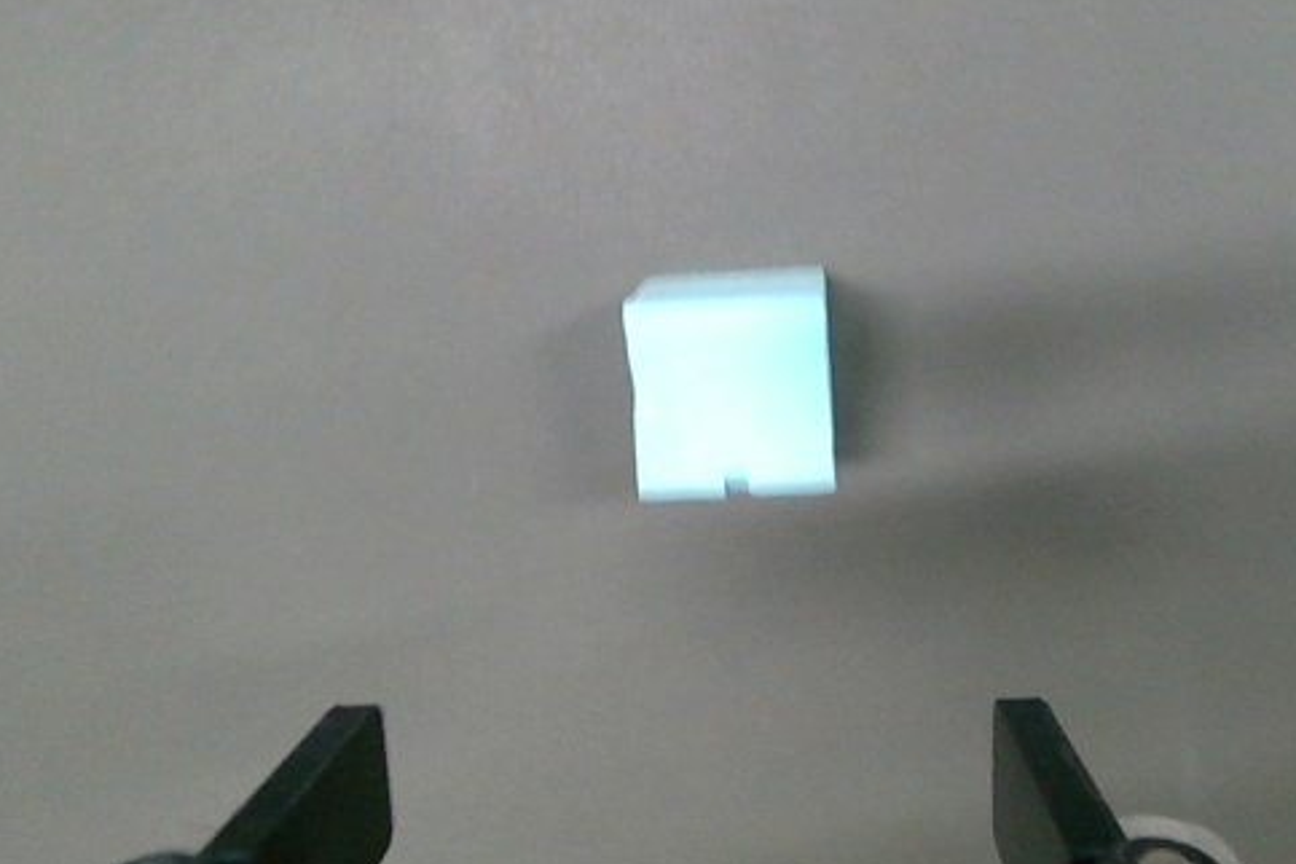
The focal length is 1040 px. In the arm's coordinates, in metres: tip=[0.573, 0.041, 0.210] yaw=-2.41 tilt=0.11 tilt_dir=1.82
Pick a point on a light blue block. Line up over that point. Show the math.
Light blue block: pixel (733, 387)
Going straight down, the gripper lands at: (752, 482)
Gap right in the picture ≈ -0.005 m
Gap up in the picture ≈ 0.030 m
Picture right, in the arm's axes = (cos(yaw), sin(yaw)) = (cos(-2.41), sin(-2.41)) = (-0.744, -0.668)
Picture up, in the arm's axes = (-sin(yaw), cos(yaw)) = (0.668, -0.744)
Move = gap right × picture right + gap up × picture up = -0.005 × (-0.744, -0.668) + 0.030 × (0.668, -0.744) = (0.024, -0.019) m
Target = tip + move = (0.573, 0.041) + (0.024, -0.019) = (0.597, 0.022) m
Length of the move = √(0.024² + (-0.019)²) = 0.031 m
Lined up to begin with (within 0.02 m)? 0.031 ≥ 0.02, so no
